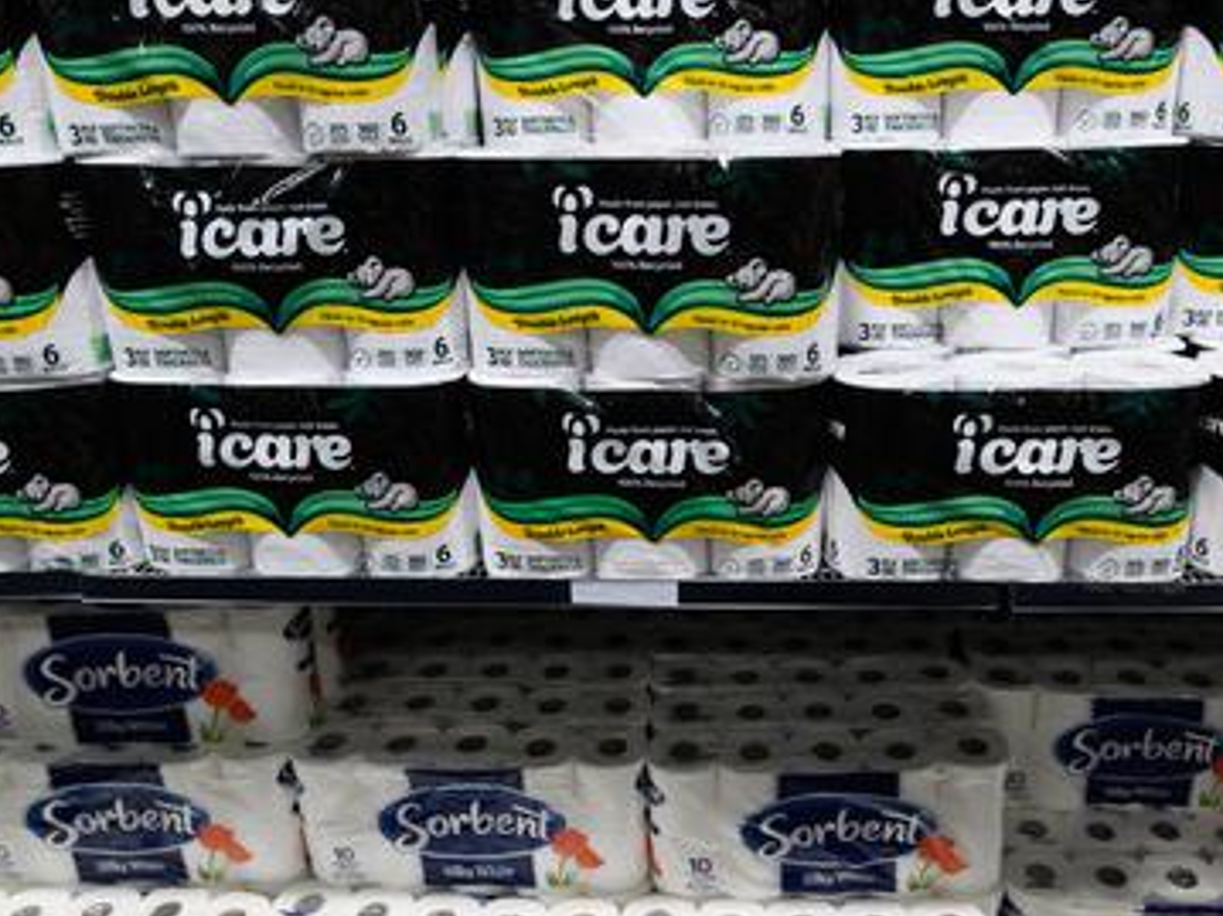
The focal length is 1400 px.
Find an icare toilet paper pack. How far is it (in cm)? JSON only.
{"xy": [236, 28], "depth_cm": 112.9}
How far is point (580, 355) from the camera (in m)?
1.219
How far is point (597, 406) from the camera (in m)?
1.208
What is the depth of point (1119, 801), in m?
1.544
